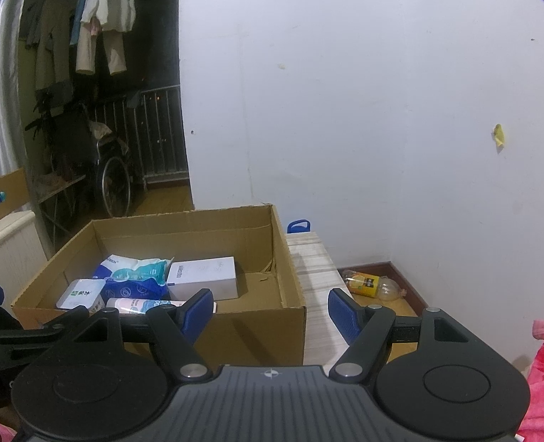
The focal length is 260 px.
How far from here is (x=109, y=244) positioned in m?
0.476

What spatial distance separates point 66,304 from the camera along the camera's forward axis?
12.63 inches

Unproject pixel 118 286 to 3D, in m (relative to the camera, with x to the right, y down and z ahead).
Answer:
(-0.264, 0.110, 0.387)

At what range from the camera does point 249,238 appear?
452mm

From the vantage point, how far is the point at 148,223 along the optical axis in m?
0.451

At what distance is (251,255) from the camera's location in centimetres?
46.2

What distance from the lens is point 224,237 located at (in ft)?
1.477

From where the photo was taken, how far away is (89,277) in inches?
17.43

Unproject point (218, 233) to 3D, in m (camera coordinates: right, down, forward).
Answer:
(-0.093, 0.022, 0.448)

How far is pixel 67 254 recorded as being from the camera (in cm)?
38.4

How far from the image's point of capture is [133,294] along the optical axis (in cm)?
39.1

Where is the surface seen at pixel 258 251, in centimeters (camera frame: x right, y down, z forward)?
(-2.4, 5.4, 45.9)
